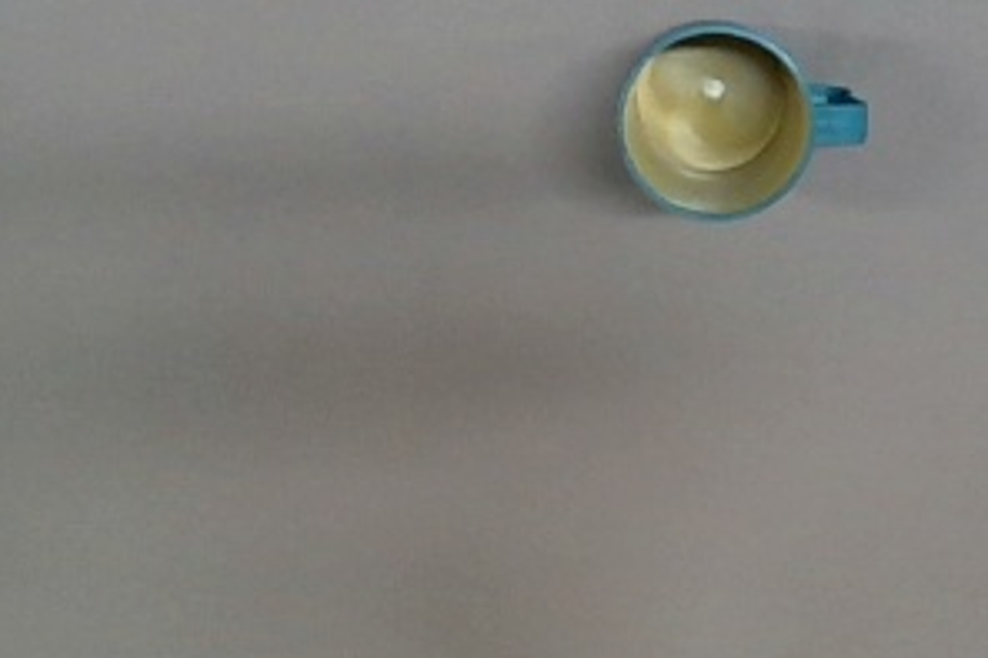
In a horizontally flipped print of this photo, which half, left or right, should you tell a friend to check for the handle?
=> Left.
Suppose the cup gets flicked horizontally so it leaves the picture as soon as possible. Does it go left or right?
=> Right.
